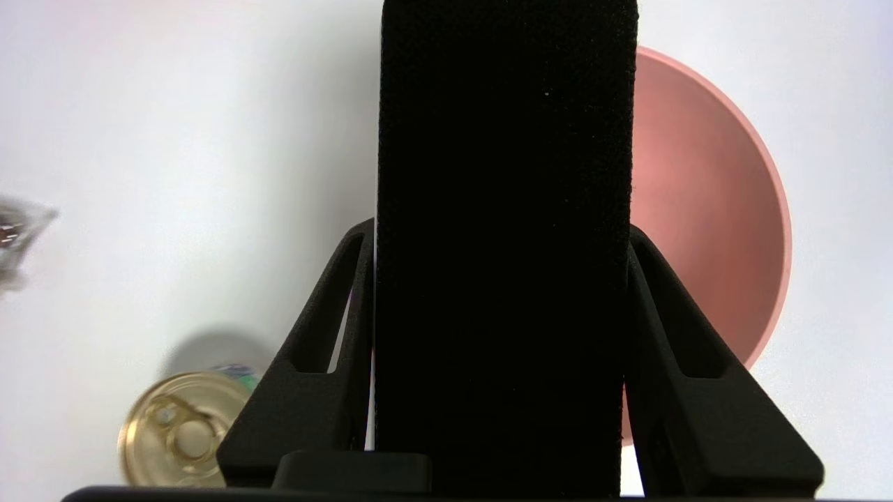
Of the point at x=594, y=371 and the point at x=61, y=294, the point at x=594, y=371 is higher.
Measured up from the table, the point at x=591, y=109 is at 6.0 in.
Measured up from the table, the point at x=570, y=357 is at 5.8 in.
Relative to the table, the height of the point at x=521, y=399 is 5.7 in.
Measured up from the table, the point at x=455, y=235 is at 5.9 in.
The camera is 9.6 in above the table.
